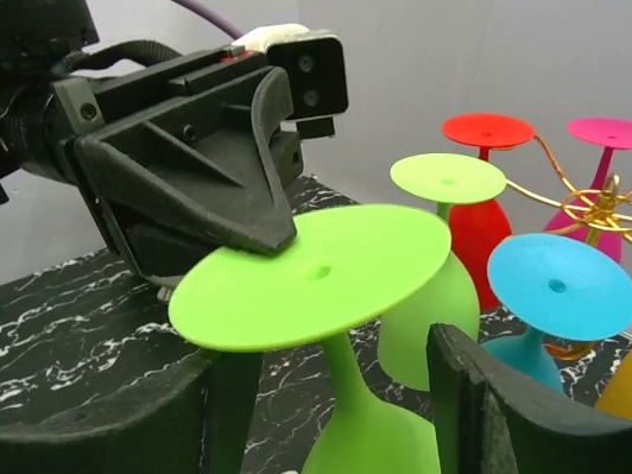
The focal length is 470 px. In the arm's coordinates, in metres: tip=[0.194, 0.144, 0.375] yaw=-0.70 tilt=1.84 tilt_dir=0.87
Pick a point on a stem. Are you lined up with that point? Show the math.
Stem: at (352, 392)
Going straight down, the gripper lands at: (344, 331)
Gap right in the image ≈ 0.003 m
Gap up in the image ≈ -0.011 m
Image right, in the arm's axes = (cos(yaw), sin(yaw)) = (cos(-0.70), sin(-0.70)) = (0.765, -0.644)
Image up, in the arm's axes = (-sin(yaw), cos(yaw)) = (0.644, 0.765)
Move = gap right × image right + gap up × image up = 0.003 × (0.765, -0.644) + (-0.011) × (0.644, 0.765) = (-0.005, -0.010) m
New position = tip + move = (0.194, 0.144) + (-0.005, -0.010) = (0.189, 0.134) m
Distance to move = √((-0.005)² + (-0.010)²) = 0.011 m
Lined up (within 0.02 m)? 0.011 < 0.02, so yes
